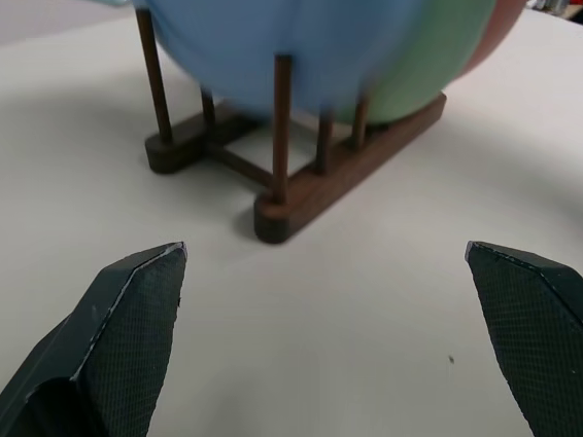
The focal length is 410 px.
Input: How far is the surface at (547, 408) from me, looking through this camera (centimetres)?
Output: Roughly 7cm.
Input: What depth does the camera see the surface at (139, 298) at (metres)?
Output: Maybe 0.07m.
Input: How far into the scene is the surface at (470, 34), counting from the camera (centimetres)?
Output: Maybe 21cm.
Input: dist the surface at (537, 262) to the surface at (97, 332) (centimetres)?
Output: My estimate is 8cm.
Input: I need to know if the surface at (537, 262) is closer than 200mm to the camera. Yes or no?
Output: yes
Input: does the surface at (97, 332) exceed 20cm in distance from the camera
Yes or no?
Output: no
